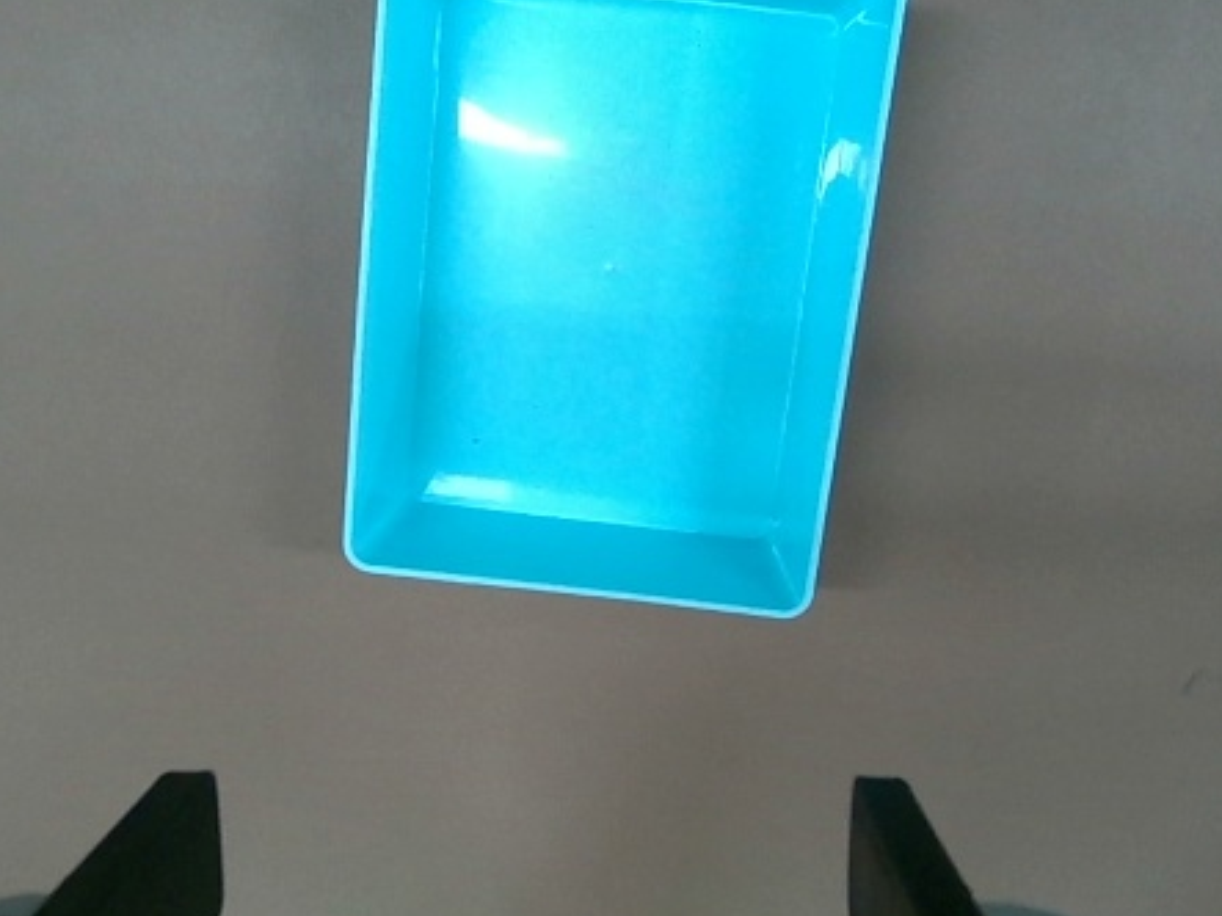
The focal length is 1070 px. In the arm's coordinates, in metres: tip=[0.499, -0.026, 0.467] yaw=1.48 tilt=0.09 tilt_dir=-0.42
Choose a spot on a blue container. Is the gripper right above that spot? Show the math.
Blue container: pixel (368, 313)
Spot straight below the gripper: (608, 402)
Gap right in the image: about -0.116 m
Gap up in the image: about 0.060 m
Image right, in the arm's axes = (cos(yaw), sin(yaw)) = (cos(1.48), sin(1.48)) = (0.091, 0.996)
Image up, in the arm's axes = (-sin(yaw), cos(yaw)) = (-0.996, 0.091)
Move = gap right * image right + gap up * image up = -0.116 * (0.091, 0.996) + 0.060 * (-0.996, 0.091) = (-0.070, -0.110) m
Target = tip + move = (0.499, -0.026) + (-0.070, -0.110) = (0.429, -0.136) m
Distance to move = sqrt((-0.070)^2 + (-0.110)^2) = 0.130 m
Lined up (within 0.02 m)? 0.130 >= 0.02, so no
